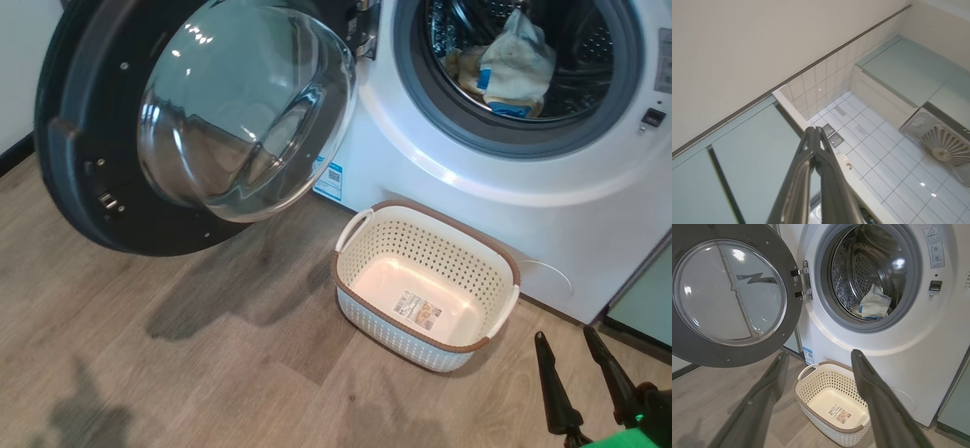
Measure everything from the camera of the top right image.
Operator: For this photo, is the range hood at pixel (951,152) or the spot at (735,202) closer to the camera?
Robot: the spot at (735,202)
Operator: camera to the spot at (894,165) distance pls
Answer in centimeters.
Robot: approx. 113.1 cm
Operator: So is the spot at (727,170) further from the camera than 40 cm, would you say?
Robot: yes
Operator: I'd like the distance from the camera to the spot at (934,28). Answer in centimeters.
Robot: approx. 103.1 cm
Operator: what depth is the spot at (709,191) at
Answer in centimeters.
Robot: approx. 60.0 cm
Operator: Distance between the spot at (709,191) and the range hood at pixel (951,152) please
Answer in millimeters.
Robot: approx. 1332 mm
